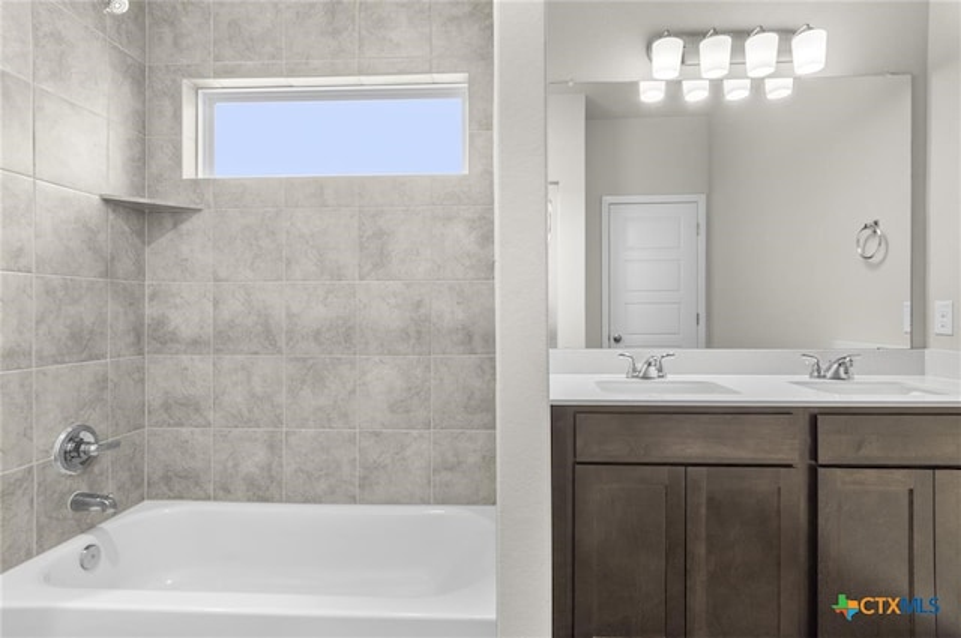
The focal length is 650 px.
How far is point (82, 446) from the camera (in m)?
2.066
